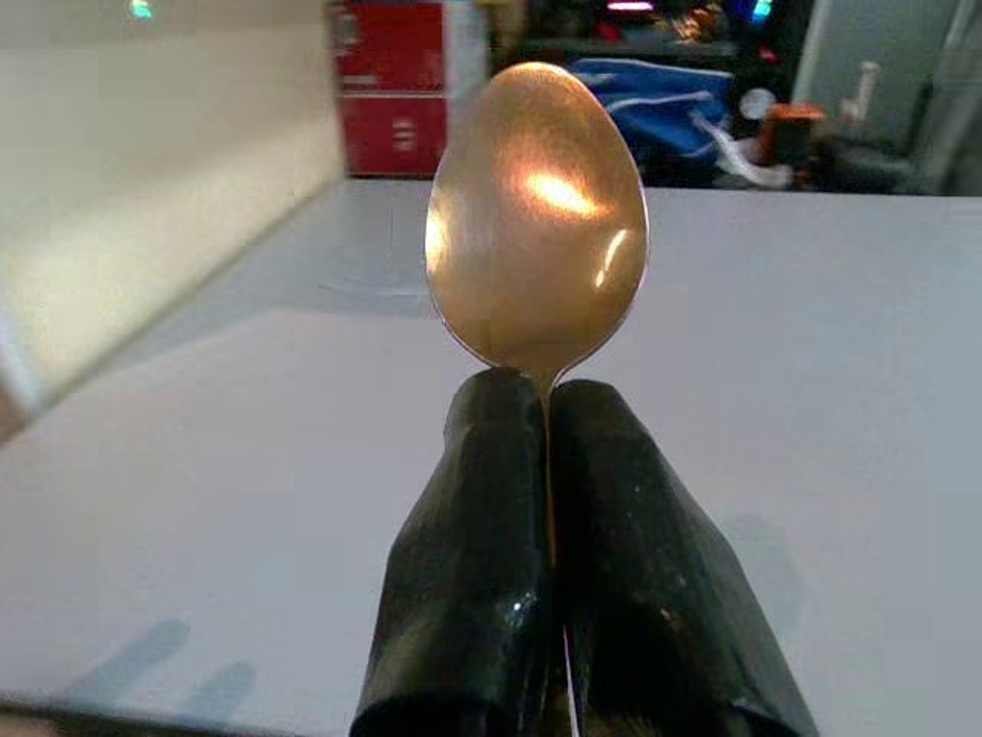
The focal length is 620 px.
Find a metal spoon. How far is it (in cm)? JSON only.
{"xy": [537, 214], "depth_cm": 11.5}
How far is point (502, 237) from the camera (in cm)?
11.6
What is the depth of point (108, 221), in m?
0.422
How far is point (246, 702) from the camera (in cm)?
20.6
